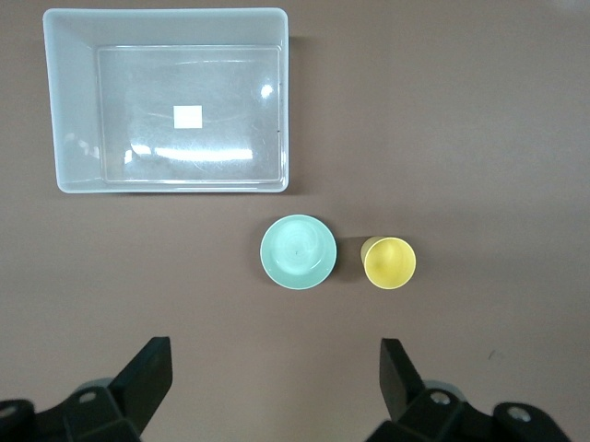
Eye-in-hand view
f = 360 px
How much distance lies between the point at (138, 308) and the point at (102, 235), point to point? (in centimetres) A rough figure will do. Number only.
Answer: 14
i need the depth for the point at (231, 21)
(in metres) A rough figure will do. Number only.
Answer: 0.49
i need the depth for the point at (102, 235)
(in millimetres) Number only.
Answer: 595
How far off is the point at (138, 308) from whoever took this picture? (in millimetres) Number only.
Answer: 609
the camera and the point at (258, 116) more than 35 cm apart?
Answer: Yes.
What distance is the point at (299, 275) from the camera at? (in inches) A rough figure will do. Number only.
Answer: 23
